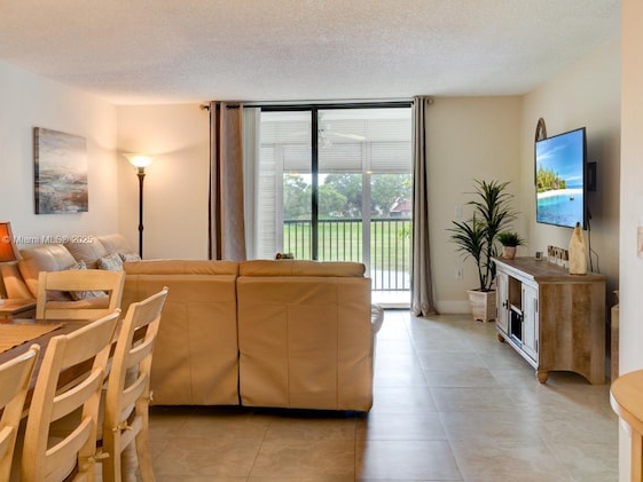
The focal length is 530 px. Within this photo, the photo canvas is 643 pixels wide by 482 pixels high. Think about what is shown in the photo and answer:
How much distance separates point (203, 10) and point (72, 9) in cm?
80

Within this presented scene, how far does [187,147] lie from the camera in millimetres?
6375

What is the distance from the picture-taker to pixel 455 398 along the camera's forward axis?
3.42 m

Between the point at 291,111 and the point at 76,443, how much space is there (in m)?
5.33

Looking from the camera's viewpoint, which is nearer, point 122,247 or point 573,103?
point 573,103

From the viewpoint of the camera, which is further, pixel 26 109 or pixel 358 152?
pixel 358 152

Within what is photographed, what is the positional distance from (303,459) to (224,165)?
166 inches

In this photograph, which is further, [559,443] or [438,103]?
[438,103]

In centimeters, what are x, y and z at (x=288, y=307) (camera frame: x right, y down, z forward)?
(-19, 38, 299)

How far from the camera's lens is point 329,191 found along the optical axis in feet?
21.1

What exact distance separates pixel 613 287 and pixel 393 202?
9.93 ft

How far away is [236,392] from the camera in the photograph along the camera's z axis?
10.2ft

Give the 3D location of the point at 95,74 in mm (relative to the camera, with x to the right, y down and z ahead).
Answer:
(-2093, -1540, 4871)

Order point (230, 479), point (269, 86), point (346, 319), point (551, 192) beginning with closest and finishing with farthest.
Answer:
point (230, 479) < point (346, 319) < point (551, 192) < point (269, 86)

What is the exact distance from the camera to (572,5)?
10.7 ft

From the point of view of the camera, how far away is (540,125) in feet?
17.7

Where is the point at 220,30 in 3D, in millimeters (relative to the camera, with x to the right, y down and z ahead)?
(-701, -1465, 3657)

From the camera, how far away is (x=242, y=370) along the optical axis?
309cm

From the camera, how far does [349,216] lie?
648cm

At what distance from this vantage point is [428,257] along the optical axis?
6.04 meters

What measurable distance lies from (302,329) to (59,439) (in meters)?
1.49

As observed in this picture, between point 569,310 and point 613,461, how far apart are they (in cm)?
132

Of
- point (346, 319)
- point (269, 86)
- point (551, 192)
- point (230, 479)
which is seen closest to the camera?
point (230, 479)
